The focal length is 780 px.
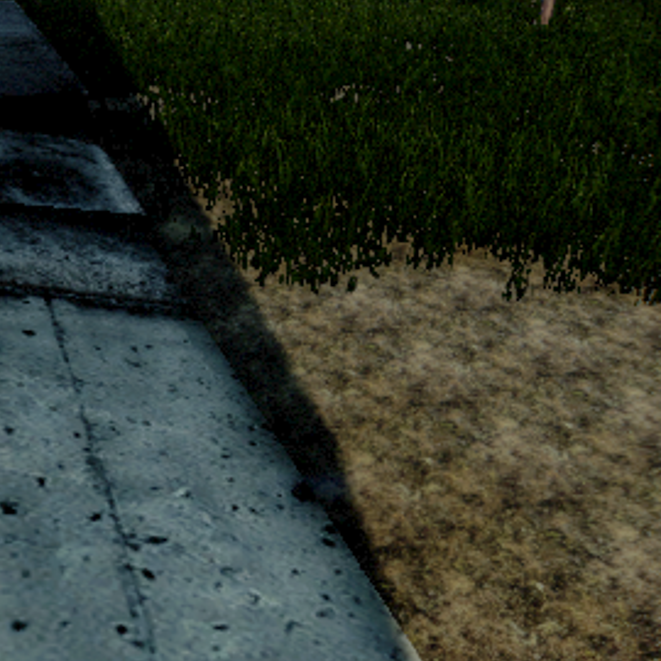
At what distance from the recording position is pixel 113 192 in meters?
7.61

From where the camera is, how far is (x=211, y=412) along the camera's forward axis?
15.6 feet

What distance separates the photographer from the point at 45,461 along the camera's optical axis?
376 centimetres

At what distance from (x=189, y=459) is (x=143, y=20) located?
43.8 feet

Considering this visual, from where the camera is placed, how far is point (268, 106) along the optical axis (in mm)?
10359

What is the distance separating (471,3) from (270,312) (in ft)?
53.8

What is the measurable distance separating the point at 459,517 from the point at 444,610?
0.65 m

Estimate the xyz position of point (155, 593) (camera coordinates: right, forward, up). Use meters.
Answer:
(-0.75, 3.24, -1.12)

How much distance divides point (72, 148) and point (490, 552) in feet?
22.0

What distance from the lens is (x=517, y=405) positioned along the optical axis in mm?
5233

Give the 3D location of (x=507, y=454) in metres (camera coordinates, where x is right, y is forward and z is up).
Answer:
(1.03, 4.78, -0.73)

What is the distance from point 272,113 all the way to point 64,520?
7.78 metres

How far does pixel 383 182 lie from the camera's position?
7759 mm

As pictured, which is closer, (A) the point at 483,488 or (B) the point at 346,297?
(A) the point at 483,488

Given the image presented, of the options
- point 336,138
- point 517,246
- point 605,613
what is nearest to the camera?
point 605,613

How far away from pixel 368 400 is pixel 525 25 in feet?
41.8

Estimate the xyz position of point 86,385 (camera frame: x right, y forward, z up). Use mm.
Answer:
(-1463, 4529, -328)

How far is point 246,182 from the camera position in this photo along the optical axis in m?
8.06

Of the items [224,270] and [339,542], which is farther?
[224,270]

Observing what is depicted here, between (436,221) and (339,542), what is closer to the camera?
(339,542)

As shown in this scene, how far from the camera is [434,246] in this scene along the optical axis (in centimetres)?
671

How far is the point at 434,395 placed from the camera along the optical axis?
5.27 metres

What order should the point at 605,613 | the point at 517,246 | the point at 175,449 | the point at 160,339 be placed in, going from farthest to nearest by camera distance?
the point at 517,246 > the point at 160,339 > the point at 175,449 > the point at 605,613
